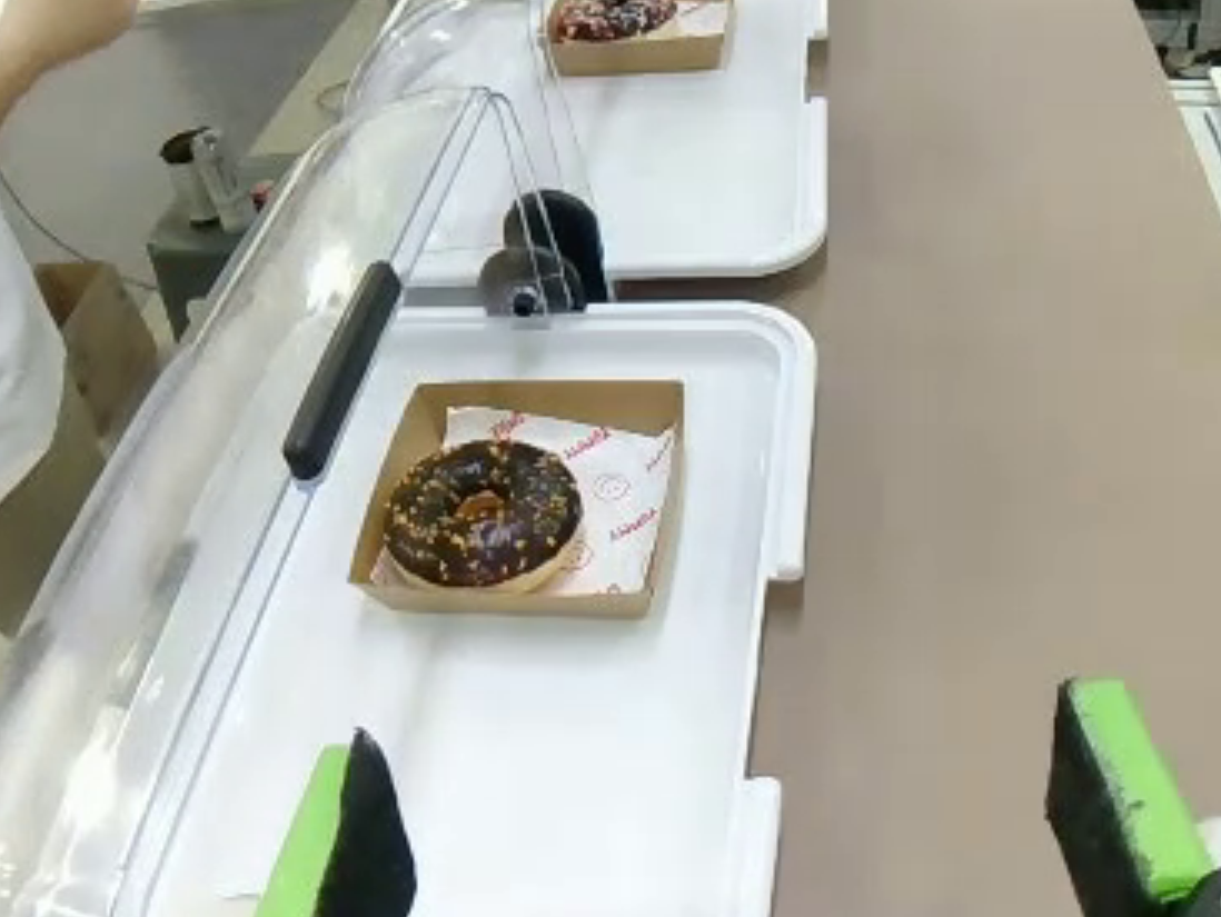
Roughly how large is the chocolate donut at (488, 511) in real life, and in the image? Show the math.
Actual span ≈ 9.0 cm
Edge pixels: (389, 509), (579, 521)
Span in pixels = √((579 − 389)² + (521 − 509)²) = 190 px
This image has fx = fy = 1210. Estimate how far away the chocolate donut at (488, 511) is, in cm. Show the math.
Depth = focal length × actual span ÷ span in pixels = 1210 × 9.0 ÷ 190 = 57.3 cm
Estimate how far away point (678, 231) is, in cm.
72.4
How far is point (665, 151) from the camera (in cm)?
79.0
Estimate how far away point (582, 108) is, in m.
0.851
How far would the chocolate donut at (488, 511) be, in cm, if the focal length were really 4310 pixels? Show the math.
Depth = focal length × actual span ÷ span in pixels = 4310 × 9.0 ÷ 190 = 204.2 cm
